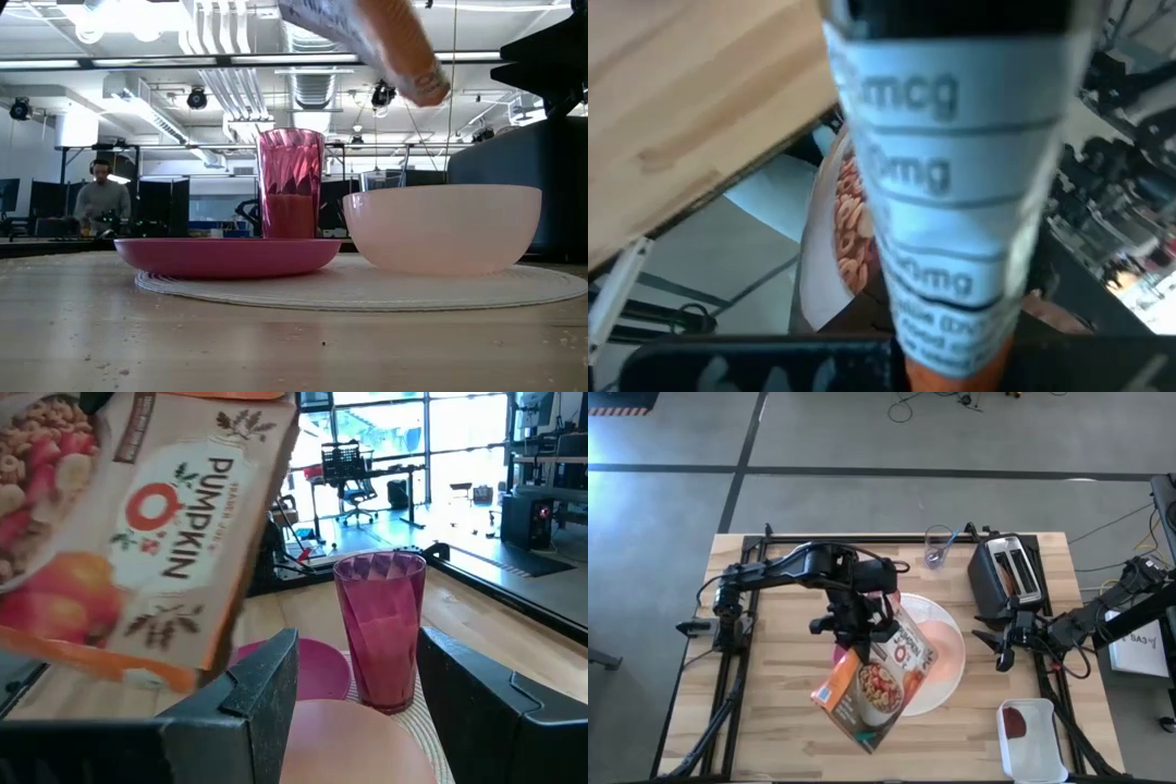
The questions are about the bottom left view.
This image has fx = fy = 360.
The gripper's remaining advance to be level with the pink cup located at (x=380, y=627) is 21.0 cm.
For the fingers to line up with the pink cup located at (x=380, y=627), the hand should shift 3.4 cm right.
